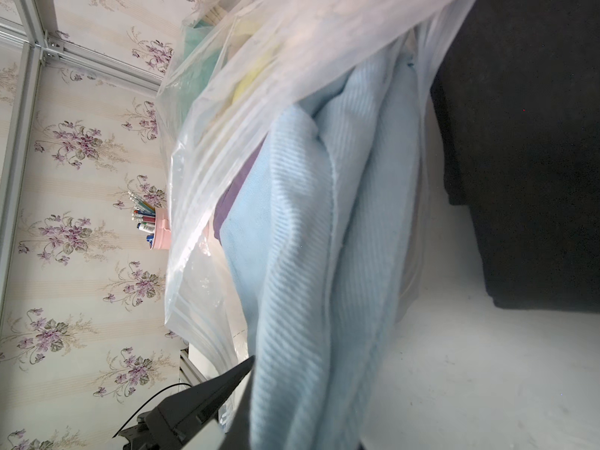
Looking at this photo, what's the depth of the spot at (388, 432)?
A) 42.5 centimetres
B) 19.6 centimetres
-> B
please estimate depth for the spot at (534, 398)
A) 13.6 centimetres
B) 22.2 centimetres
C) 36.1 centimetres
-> A
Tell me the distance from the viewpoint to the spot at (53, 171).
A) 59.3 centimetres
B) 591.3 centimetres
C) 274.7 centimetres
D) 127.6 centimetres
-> A
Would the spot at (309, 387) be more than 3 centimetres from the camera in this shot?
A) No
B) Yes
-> B
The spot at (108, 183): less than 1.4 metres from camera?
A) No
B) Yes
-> B
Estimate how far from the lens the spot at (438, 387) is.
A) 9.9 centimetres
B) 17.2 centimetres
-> B
